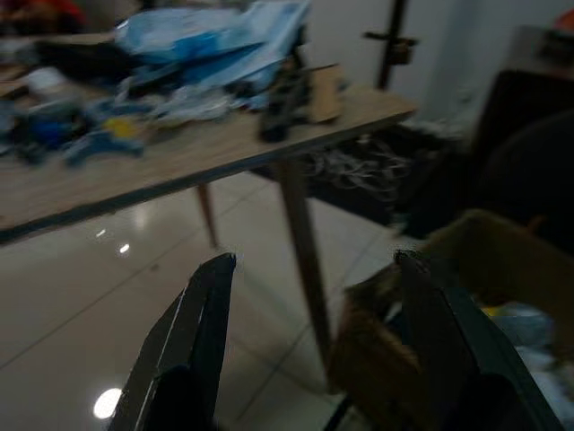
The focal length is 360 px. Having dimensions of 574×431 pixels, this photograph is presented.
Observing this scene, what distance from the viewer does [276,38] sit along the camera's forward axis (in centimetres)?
53.3

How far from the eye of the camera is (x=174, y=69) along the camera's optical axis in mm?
488

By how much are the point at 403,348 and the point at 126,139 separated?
0.355m

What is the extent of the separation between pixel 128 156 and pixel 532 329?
1.797 feet

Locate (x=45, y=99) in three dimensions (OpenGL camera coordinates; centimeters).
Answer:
(-26.8, 12.2, -40.6)

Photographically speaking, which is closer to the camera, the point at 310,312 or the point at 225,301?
the point at 225,301

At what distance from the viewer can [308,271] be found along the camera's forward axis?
2.071 feet

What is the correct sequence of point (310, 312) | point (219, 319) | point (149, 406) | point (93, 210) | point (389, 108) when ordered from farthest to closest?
1. point (310, 312)
2. point (389, 108)
3. point (93, 210)
4. point (219, 319)
5. point (149, 406)

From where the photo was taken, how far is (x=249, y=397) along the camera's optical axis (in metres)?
0.844

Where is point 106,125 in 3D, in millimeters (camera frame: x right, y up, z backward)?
(-178, 83, -362)

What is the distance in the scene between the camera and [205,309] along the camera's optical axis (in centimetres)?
8.1

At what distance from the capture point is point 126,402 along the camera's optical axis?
0.063 meters

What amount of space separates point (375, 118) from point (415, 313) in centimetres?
37.7

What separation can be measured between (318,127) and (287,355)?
696 mm

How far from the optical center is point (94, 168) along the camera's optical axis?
319 millimetres

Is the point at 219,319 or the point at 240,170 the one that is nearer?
the point at 219,319

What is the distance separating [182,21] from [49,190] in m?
0.349

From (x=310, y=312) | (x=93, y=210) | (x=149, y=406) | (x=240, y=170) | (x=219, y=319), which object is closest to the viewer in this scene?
(x=149, y=406)

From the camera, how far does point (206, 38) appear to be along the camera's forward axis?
503 mm

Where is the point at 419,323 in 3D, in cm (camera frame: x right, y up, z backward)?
(3.4, -2.9, -9.4)

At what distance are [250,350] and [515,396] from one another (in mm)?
942

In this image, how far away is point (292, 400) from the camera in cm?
84.1

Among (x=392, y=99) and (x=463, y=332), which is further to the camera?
(x=392, y=99)
